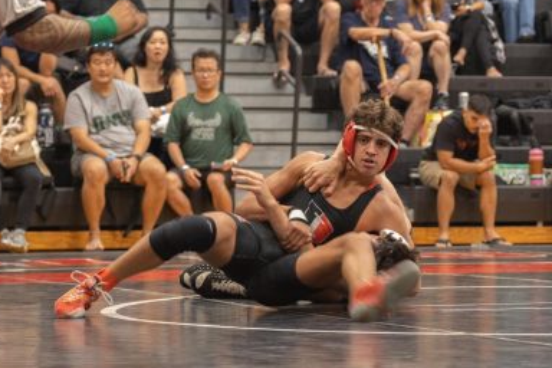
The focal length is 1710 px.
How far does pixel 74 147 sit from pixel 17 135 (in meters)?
0.58

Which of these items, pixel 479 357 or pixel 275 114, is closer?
pixel 479 357

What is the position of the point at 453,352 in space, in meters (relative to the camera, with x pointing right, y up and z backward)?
(0.56, -0.53, -5.35)

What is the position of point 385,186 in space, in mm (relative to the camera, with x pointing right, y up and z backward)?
(441, -9, -6843)

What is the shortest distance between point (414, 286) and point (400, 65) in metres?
8.03

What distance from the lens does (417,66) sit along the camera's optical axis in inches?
557

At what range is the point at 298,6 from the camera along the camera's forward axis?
49.0 feet

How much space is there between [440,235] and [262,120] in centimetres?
223

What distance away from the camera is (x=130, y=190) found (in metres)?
12.7

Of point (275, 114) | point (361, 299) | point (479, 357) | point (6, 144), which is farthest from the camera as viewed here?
point (275, 114)

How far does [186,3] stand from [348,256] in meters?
9.70

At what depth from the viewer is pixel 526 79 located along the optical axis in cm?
1508

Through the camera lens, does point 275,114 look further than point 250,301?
Yes

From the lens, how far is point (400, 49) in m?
14.2

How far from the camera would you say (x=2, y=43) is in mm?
13249

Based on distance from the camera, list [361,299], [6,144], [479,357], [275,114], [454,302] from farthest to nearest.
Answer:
1. [275,114]
2. [6,144]
3. [454,302]
4. [361,299]
5. [479,357]

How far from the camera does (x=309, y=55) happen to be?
15.1m

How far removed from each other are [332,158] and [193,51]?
28.0 ft

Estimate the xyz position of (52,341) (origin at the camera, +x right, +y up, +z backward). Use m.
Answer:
(-0.73, -0.51, -5.57)

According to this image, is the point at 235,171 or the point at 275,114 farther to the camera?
the point at 275,114

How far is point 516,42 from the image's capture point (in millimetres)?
16201

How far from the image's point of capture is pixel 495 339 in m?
5.76

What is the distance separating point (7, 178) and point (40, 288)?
172 inches
